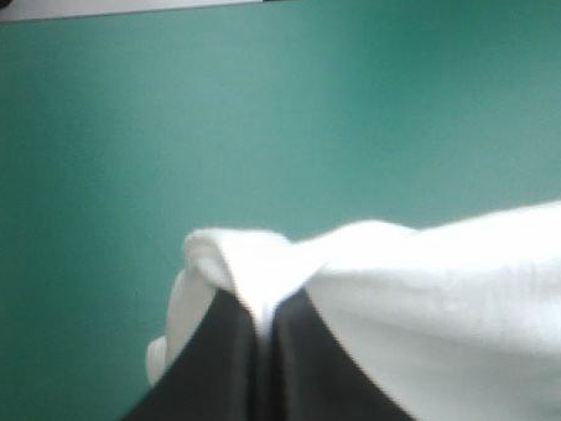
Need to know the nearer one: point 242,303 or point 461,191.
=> It looks like point 242,303 is nearer.
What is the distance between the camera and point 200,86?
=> The camera is 58 cm from point 200,86.
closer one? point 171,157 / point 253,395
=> Point 253,395 is closer to the camera.
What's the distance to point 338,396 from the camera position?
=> Somewhere near 8 cm.
